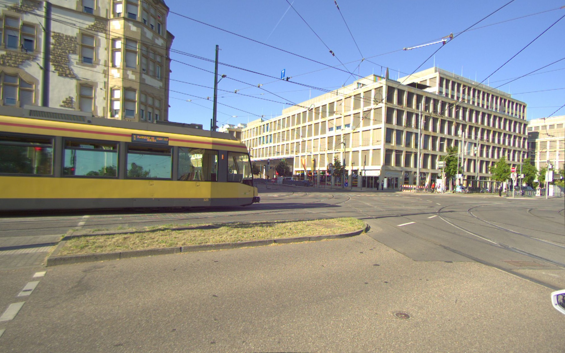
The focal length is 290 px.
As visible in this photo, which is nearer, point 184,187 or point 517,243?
point 517,243

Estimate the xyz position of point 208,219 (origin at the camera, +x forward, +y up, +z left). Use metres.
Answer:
(9.42, -1.28, 2.48)

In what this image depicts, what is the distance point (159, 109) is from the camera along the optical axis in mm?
24910

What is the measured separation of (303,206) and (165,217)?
7101mm

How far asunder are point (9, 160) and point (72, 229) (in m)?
4.48

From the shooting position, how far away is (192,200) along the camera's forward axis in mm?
11493

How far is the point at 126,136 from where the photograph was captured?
1034 cm

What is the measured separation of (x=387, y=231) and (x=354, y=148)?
5269 centimetres

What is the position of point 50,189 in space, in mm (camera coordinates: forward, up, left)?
(9242, -314, 7468)

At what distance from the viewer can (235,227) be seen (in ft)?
24.4

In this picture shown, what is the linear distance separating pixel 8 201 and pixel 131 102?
1538 cm

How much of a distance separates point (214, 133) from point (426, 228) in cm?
865

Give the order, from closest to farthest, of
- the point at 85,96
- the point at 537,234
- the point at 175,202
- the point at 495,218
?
the point at 537,234, the point at 175,202, the point at 495,218, the point at 85,96

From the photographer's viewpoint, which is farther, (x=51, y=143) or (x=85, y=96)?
(x=85, y=96)

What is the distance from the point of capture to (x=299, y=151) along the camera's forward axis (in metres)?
76.6

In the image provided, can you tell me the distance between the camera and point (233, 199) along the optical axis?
12446 mm

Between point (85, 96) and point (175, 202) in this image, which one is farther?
point (85, 96)

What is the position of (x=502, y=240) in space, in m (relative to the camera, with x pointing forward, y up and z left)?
(7.58, -1.56, -5.70)

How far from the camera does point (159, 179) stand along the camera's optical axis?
35.6 ft

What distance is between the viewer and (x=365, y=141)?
5639 centimetres

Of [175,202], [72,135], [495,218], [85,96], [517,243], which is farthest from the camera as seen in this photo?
[85,96]

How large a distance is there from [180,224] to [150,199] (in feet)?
12.7

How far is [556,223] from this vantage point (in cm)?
1121
